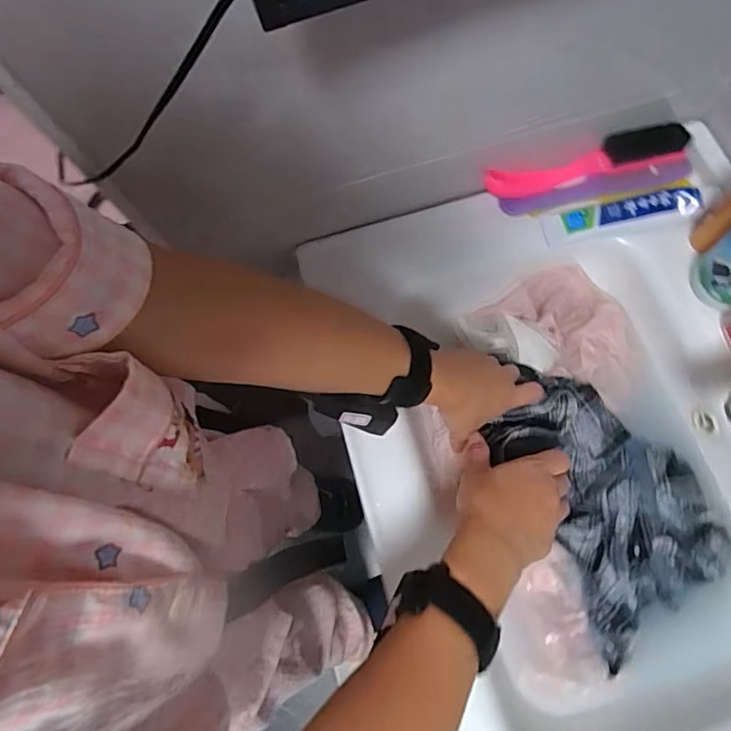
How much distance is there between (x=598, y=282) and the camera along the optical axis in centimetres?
56.6

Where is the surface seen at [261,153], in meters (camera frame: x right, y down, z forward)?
(-0.081, -0.170, 0.410)

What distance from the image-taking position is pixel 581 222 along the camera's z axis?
52.0cm

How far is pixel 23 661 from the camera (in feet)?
0.672

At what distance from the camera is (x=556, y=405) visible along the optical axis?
524 millimetres

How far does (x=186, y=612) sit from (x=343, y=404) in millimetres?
177

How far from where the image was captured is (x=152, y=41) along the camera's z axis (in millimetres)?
299

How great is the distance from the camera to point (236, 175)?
1.417ft

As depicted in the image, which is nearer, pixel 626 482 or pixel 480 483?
pixel 480 483

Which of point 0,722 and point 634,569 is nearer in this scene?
point 0,722

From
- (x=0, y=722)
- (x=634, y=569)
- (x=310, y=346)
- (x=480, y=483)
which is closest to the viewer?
(x=0, y=722)

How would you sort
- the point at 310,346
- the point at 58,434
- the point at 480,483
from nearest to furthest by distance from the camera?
the point at 58,434 < the point at 310,346 < the point at 480,483

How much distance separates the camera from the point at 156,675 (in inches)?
10.61

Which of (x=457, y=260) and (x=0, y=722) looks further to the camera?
(x=457, y=260)

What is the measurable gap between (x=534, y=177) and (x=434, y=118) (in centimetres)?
16.9

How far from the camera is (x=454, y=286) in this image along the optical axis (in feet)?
1.819

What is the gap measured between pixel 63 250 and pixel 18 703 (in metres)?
0.162

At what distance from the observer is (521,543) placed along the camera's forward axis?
371 millimetres

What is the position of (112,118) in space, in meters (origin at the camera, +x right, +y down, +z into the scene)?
(-0.165, -0.164, 0.344)

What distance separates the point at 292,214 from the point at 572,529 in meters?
0.408

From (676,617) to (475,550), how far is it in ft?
1.010

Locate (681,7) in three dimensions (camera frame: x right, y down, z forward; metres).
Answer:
(0.260, -0.295, 0.385)

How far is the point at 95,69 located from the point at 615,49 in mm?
410
